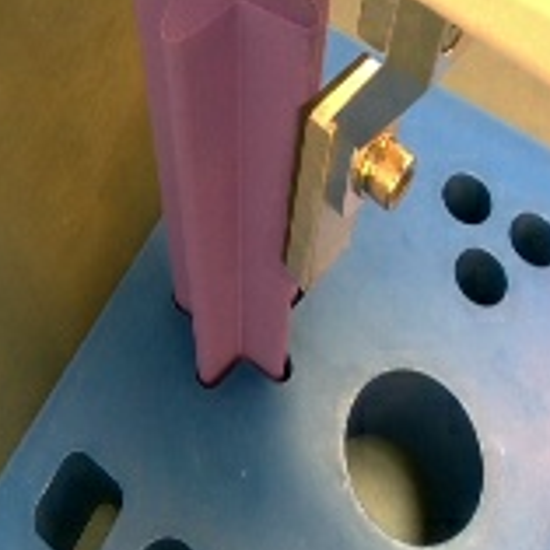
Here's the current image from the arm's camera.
Where along the depth axis is the surface at (422,523), counting from the camera? A rough figure will do. Spell it out.
Answer:
twenty-one centimetres
Ranking the surface at (117,78) and the surface at (296,429) by distance from the camera, which comes out farther?
Answer:
the surface at (117,78)
does the surface at (303,464) sit further than 10 centimetres away from the lens
Reply YES or NO.
Answer:
YES
What's farther from the viewpoint: the surface at (313,1) or the surface at (1,380)?
Answer:
the surface at (1,380)
